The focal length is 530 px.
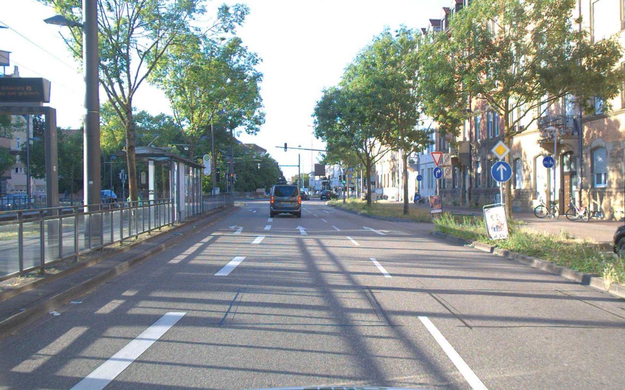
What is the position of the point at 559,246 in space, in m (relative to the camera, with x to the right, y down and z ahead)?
(6.21, 1.33, 13.47)

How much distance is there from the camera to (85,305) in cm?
723

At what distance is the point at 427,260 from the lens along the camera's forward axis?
12.3 meters

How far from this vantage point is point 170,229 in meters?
17.6

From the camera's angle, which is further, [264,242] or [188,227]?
[188,227]

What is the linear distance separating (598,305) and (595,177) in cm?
2226

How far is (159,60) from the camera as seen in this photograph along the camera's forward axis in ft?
51.4

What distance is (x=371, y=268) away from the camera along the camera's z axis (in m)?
10.9

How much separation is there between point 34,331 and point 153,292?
7.38ft

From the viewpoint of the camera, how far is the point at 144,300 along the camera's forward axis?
7474 mm

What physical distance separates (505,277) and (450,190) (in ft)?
128

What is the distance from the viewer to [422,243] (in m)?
16.5

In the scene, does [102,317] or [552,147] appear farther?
[552,147]

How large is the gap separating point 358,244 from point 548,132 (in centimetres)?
1870

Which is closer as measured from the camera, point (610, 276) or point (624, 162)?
point (610, 276)

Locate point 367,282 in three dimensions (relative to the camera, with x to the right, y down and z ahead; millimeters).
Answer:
(880, 1522, 9224)

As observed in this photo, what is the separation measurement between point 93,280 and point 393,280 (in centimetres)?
502

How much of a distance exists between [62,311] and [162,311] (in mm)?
1292

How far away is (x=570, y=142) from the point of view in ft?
91.6

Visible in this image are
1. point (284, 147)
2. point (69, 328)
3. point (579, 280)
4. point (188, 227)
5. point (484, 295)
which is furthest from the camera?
point (284, 147)

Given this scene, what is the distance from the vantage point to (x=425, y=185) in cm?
5614

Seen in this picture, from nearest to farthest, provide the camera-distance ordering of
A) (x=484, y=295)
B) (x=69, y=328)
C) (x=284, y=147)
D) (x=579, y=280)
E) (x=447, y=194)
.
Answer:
(x=69, y=328) → (x=484, y=295) → (x=579, y=280) → (x=447, y=194) → (x=284, y=147)

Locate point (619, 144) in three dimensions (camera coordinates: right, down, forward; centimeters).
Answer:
(1432, -215, 2495)
